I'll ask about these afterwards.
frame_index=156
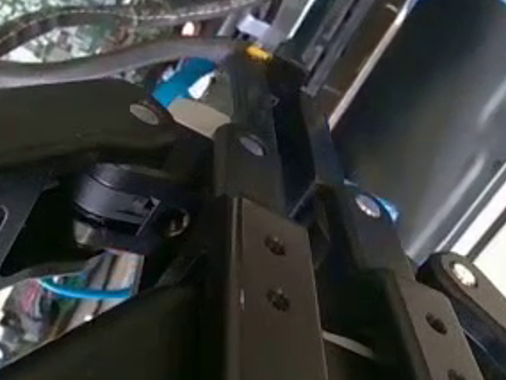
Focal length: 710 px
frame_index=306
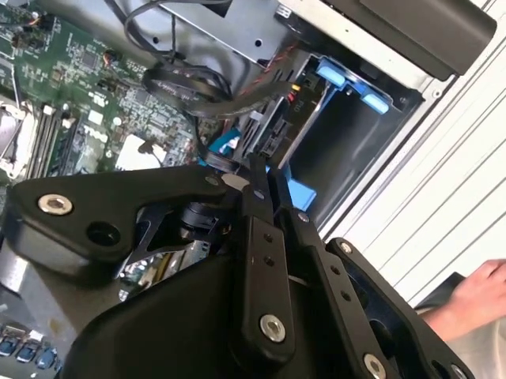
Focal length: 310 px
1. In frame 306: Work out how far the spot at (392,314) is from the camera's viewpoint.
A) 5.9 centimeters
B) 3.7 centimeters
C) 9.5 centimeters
C) 9.5 centimeters
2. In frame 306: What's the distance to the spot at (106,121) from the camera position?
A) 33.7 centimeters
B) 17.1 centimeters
A) 33.7 centimeters
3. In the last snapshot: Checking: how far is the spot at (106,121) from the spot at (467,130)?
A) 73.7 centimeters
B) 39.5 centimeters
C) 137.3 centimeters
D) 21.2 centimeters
B) 39.5 centimeters
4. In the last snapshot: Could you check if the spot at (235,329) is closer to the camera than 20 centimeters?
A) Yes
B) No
A) Yes
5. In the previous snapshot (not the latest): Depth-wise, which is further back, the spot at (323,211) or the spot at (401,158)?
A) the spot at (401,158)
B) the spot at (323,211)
A) the spot at (401,158)
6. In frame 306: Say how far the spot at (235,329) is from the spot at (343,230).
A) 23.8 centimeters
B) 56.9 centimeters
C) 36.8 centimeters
C) 36.8 centimeters
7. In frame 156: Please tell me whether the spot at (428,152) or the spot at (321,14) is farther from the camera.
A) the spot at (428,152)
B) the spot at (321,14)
A) the spot at (428,152)
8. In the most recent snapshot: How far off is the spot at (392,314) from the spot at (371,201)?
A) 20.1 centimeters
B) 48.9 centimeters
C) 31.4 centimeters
C) 31.4 centimeters
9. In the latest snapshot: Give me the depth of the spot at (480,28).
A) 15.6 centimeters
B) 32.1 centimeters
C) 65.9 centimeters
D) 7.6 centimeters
A) 15.6 centimeters
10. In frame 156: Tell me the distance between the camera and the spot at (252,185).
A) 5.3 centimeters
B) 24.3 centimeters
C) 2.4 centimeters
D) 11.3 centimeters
D) 11.3 centimeters
